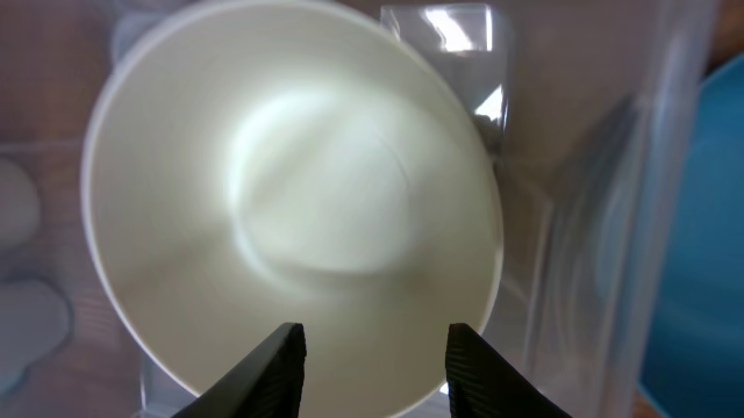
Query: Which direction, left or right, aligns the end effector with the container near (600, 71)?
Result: Right
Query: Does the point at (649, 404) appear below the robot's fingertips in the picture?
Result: Yes
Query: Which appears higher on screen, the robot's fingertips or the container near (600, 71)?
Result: The container near (600, 71)
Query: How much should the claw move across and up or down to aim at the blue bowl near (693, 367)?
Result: Right 168 millimeters, down 84 millimeters
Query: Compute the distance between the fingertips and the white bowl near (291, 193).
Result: About 109 millimeters
